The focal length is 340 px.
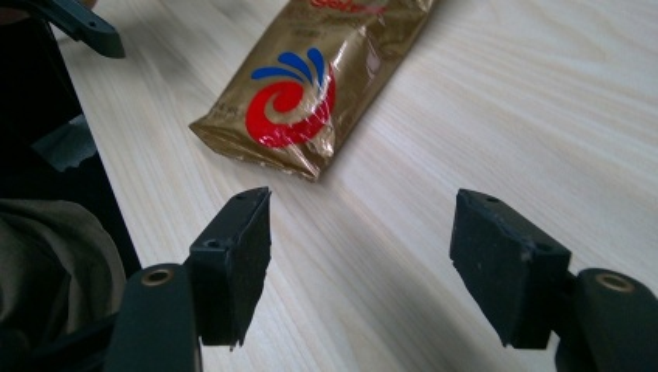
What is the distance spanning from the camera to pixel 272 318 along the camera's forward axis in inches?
5.63

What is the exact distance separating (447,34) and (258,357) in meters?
0.193

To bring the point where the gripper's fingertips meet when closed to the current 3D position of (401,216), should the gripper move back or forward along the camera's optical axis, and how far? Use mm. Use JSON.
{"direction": "forward", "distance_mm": 36}

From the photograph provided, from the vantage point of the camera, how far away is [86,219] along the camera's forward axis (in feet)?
0.977

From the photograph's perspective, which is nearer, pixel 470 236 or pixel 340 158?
pixel 470 236

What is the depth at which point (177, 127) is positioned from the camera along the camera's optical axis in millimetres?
222

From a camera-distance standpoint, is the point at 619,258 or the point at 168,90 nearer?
the point at 619,258

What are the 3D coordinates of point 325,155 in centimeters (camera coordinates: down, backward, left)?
(-1.4, -16.2, 0.2)

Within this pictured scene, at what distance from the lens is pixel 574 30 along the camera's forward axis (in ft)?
0.559

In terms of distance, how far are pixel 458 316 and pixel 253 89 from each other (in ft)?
0.478

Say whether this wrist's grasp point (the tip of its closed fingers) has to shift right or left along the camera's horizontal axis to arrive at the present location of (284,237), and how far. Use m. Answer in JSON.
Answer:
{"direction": "left", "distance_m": 0.029}

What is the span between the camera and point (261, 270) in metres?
0.091

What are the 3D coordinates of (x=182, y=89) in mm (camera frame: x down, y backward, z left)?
(-70, -242, 105)

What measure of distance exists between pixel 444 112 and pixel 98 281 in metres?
0.296

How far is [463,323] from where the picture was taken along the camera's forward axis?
0.402 ft

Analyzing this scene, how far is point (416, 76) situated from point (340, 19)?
0.171 feet

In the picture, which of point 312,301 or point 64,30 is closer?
point 312,301

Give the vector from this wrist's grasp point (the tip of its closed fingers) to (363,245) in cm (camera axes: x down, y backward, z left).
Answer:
(2.0, -3.5, -0.7)

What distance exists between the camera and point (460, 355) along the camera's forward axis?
11.8 centimetres

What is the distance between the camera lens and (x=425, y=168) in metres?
0.156

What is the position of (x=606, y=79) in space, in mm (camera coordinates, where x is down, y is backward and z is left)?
(-48, -153, -127)

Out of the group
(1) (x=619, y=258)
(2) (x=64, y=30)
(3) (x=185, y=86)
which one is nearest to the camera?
(1) (x=619, y=258)

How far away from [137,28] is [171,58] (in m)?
0.079

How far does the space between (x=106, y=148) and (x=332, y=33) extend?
6.90 inches

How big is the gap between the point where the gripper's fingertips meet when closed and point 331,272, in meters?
0.046

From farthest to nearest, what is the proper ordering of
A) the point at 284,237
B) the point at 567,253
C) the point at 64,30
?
the point at 64,30 > the point at 284,237 > the point at 567,253

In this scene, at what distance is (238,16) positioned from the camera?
10.50 inches
